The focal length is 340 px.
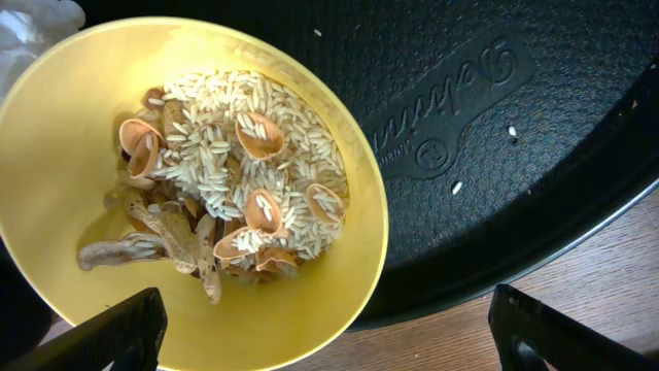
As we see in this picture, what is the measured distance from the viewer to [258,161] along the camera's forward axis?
0.127 meters

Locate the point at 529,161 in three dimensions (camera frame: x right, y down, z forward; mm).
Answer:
(86, -11, 143)

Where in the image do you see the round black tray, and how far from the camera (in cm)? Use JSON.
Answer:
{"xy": [515, 135], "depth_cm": 13.9}

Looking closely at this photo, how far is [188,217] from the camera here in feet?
0.426

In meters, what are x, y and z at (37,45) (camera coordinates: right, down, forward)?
(-0.085, -0.041, 0.097)

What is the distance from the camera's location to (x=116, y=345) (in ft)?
0.244

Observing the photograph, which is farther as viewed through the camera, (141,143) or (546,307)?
(141,143)

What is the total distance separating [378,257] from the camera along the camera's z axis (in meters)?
0.106

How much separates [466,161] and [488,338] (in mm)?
107

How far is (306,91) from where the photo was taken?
0.343ft

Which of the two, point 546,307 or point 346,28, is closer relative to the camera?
point 546,307

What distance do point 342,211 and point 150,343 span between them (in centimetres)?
7.4

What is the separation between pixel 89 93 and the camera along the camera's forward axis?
10.4cm

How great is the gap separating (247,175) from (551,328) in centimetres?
10.3

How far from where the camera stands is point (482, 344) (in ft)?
0.608

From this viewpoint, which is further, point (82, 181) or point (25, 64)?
point (82, 181)

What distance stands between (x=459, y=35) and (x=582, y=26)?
0.149 ft

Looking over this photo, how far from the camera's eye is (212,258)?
0.432 ft
